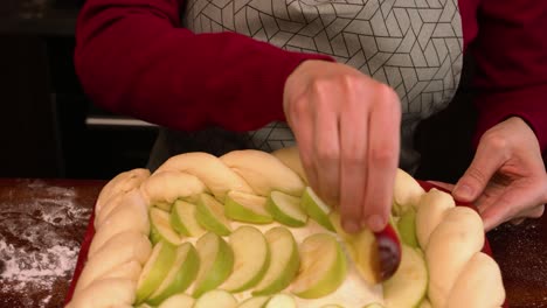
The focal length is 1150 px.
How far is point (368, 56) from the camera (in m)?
1.05
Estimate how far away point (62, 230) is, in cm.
103.0
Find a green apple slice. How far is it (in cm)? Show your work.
Pixel: (279, 261)
Opposite edges: (271, 293), (286, 229)
Apparent size = √((286 − 271)² + (293 − 229)²) = 66 px
Actual size ≈ 5.0 cm
Distance from the camera = focal length × actual size ÷ apparent size = 1150 × 5.0 ÷ 66 = 87.1 cm
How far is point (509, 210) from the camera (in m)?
1.01
